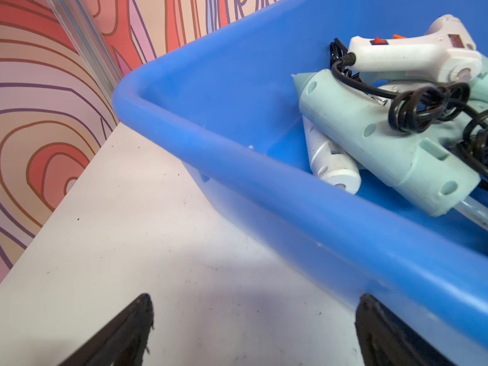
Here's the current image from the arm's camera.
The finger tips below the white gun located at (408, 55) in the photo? Yes.
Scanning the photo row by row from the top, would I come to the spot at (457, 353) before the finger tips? No.
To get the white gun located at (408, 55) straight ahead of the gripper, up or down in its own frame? Up.
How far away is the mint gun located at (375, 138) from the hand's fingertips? 13 cm.
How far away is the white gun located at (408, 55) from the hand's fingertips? 23 cm.
